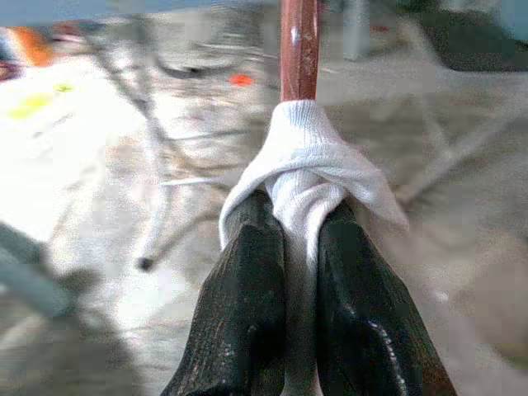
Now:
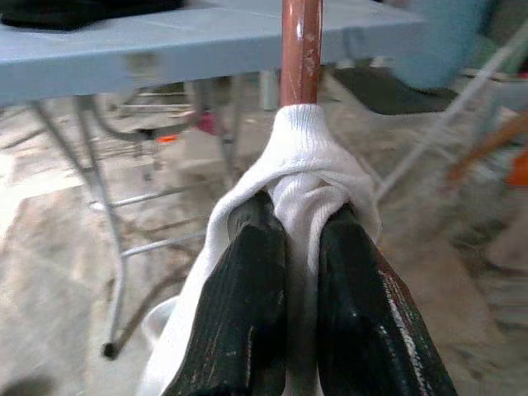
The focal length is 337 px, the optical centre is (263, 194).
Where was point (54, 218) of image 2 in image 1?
[129, 144]
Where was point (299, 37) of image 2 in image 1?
moved
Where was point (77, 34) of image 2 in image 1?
out of view
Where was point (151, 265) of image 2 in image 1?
[194, 198]
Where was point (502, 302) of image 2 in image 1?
out of view
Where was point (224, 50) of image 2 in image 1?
out of view
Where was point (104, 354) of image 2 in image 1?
[141, 266]
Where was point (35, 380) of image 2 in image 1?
[91, 272]
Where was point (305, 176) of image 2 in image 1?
moved
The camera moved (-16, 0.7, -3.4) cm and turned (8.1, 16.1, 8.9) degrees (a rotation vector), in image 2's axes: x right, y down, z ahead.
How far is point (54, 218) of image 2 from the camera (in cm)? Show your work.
Match in image 1: (129, 144)
Lens distortion: small
With the camera's turn undone = (129, 144) rotated by (-8.1, -16.1, -8.9) degrees = (0, 221)
Disparity in x = 0 - 54 = -54 px
Pixels from centre = 0 - 263 = -263 px
Depth = (focal length * move right - pixels from centre * move ahead) / disparity = (337 * (-16) - (-263) * (-3.4)) / (-54) = (-5392 - 894.2) / (-54) = -6286.2 / (-54) = 116.4 cm
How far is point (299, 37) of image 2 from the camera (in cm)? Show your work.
Match in image 1: it moved, so can't triangulate
Estimated depth ~ 9.1 cm
